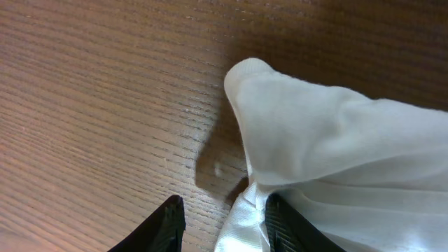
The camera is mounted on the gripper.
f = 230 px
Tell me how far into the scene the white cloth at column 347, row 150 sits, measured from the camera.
about 0.081m
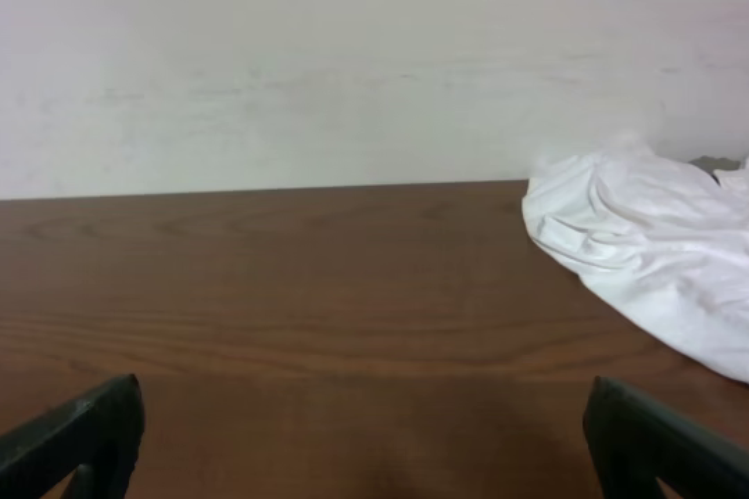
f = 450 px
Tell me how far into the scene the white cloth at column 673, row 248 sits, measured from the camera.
about 0.378m
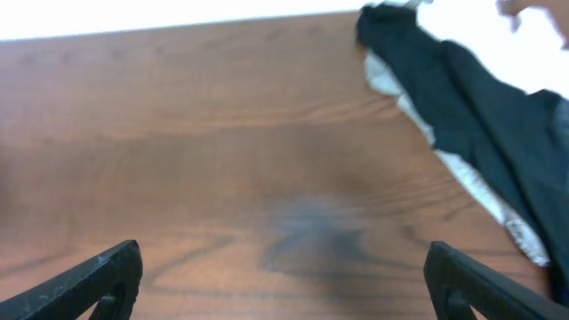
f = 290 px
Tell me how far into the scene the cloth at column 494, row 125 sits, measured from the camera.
about 0.366m
